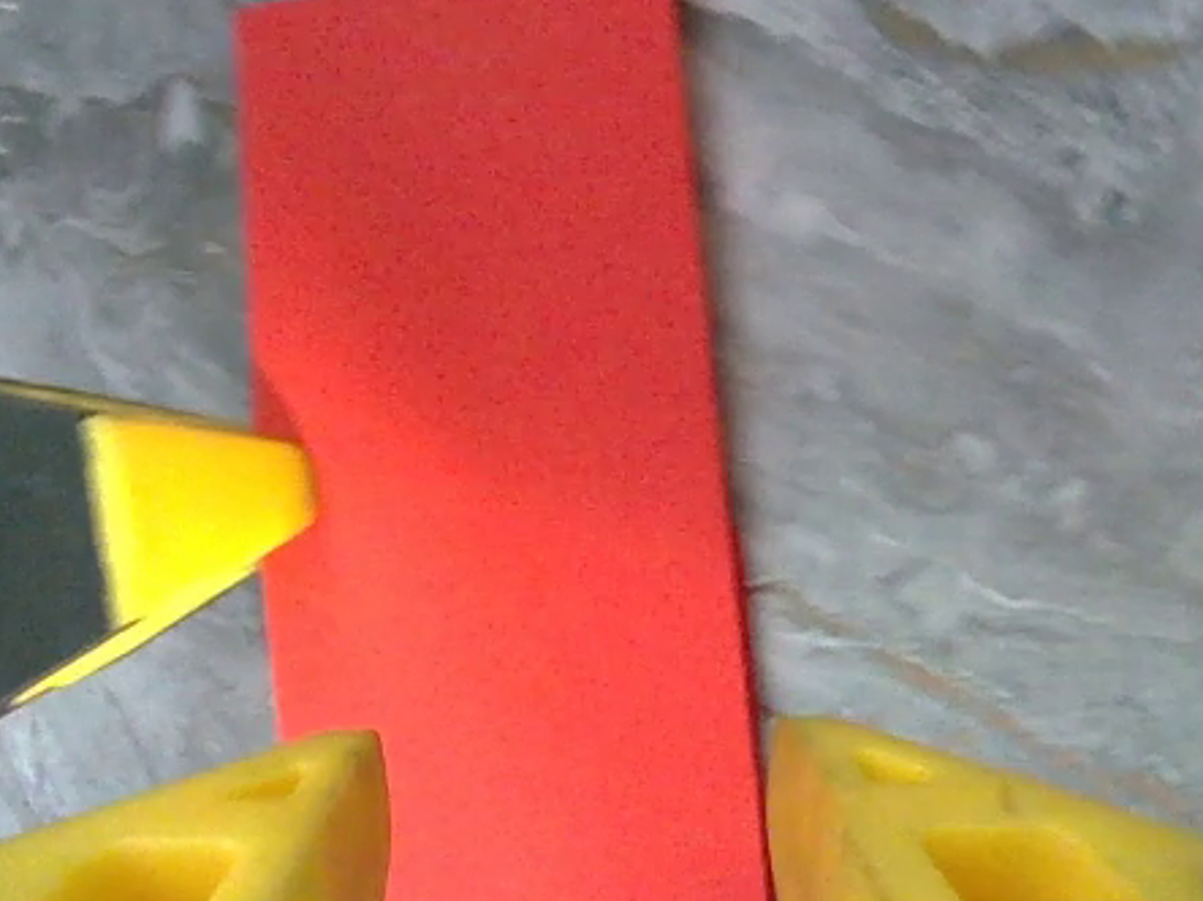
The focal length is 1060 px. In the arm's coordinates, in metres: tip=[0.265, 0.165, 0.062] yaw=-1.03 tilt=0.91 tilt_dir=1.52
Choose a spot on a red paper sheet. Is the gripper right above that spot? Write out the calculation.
Red paper sheet: pixel (506, 601)
Going straight down, the gripper lands at: (888, 662)
Gap right in the picture ≈ -0.064 m
Gap up in the picture ≈ 0.000 m
Picture right, in the arm's axes = (cos(yaw), sin(yaw)) = (cos(-1.03), sin(-1.03)) = (0.515, -0.857)
Picture up, in the arm's axes = (-sin(yaw), cos(yaw)) = (0.857, 0.515)
Move = gap right * picture right + gap up * picture up = -0.064 * (0.515, -0.857) + 0.000 * (0.857, 0.515) = (-0.033, 0.055) m
Goal = tip + move = (0.265, 0.165) + (-0.033, 0.055) = (0.232, 0.220) m
Distance to move = sqrt((-0.033)^2 + 0.055^2) = 0.064 m
Lined up (within 0.02 m)? 0.064 >= 0.02, so no
